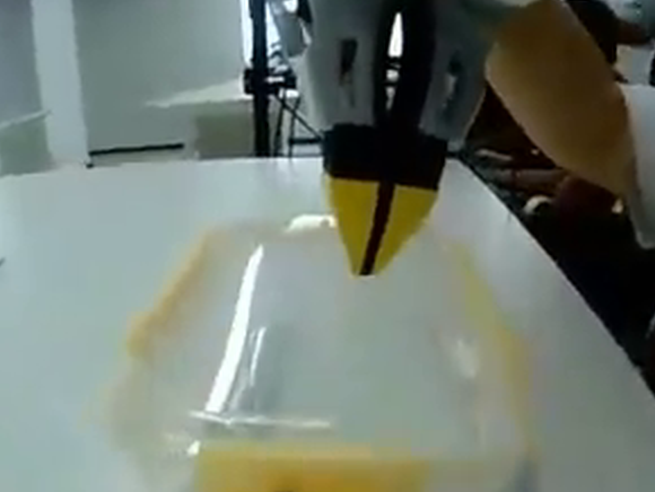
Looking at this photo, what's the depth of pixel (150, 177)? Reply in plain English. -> That's 75.8cm.
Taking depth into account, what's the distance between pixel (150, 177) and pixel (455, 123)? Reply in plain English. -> I get 66.8cm.
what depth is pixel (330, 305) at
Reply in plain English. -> Depth: 35.6cm.
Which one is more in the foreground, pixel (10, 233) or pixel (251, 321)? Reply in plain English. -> Pixel (251, 321) is closer.
